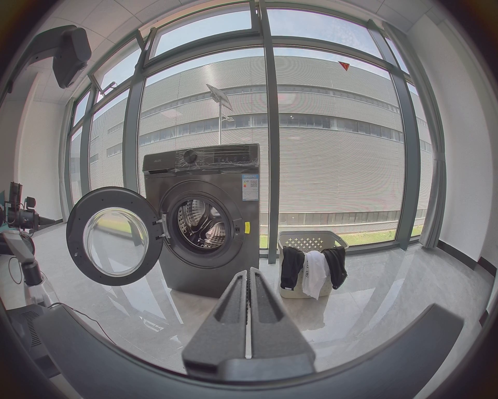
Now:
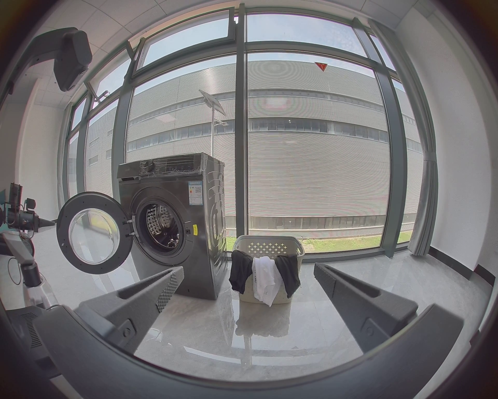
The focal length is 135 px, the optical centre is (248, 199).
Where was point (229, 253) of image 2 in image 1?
[262, 250]
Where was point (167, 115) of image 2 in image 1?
[187, 106]
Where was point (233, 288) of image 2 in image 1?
[283, 285]
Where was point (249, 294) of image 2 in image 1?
[296, 290]
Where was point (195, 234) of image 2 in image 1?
[247, 233]
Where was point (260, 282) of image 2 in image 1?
[312, 276]
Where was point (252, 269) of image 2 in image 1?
[304, 264]
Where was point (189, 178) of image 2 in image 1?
[244, 171]
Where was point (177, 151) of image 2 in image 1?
[201, 144]
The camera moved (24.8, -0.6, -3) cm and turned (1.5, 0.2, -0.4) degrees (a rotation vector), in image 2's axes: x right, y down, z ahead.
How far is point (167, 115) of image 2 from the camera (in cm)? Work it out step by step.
Match in image 1: (187, 106)
Lens distortion: too large to triangulate
Depth by eye: about 111.0 cm
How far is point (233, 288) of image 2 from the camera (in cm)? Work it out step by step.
Match in image 1: (283, 285)
Lens distortion: too large to triangulate
Depth by eye: about 60.0 cm
